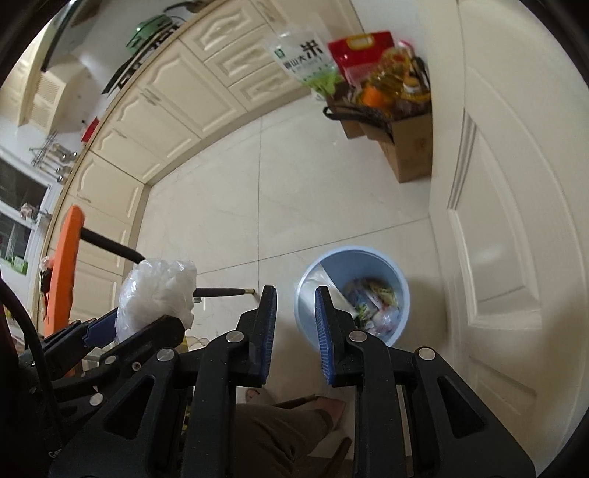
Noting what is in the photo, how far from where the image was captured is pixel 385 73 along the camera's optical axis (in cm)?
50.0

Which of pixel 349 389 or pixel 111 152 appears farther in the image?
pixel 111 152

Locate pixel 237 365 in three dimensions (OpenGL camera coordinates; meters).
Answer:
(-0.019, -0.044, -0.068)

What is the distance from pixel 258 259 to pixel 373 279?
49.9 centimetres

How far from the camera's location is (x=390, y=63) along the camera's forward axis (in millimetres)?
473

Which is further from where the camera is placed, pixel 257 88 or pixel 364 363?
pixel 257 88

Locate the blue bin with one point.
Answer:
(383, 257)

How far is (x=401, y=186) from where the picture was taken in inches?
29.75

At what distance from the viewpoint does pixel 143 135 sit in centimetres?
126.3

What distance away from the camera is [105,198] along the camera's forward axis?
4.455 ft

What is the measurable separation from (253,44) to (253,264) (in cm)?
110.6

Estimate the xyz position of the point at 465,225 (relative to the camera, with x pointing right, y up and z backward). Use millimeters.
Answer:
(335, 24, -344)

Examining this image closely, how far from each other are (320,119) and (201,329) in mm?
1203

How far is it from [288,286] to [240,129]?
1094mm

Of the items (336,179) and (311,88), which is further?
(311,88)

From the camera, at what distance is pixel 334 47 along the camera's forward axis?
601 mm

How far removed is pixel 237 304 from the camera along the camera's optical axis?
908mm

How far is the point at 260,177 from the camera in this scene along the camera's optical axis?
110.9cm
